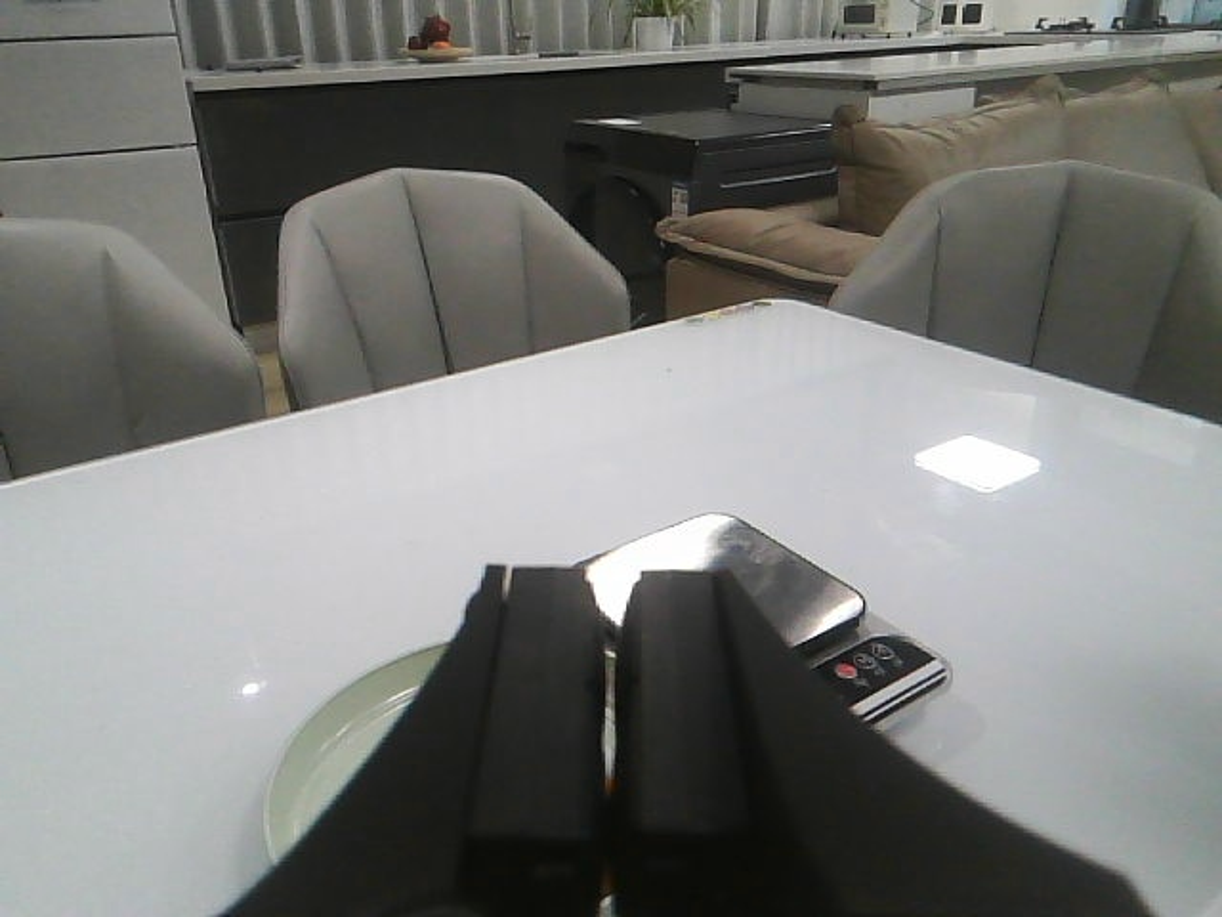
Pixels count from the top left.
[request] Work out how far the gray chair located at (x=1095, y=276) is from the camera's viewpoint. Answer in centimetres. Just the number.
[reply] 116.8
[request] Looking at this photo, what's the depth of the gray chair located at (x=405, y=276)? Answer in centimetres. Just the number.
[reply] 126.8
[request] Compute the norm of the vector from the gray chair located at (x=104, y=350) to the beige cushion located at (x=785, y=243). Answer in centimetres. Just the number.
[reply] 124.3
